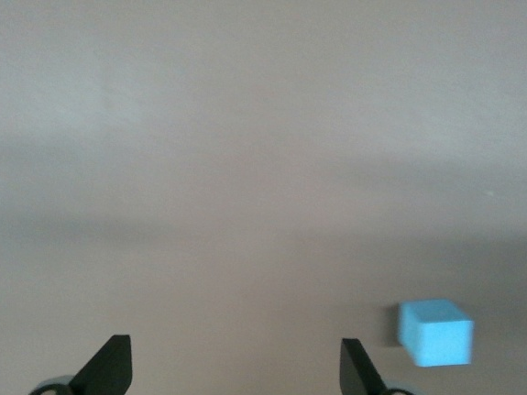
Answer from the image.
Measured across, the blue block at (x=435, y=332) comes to 3 in.
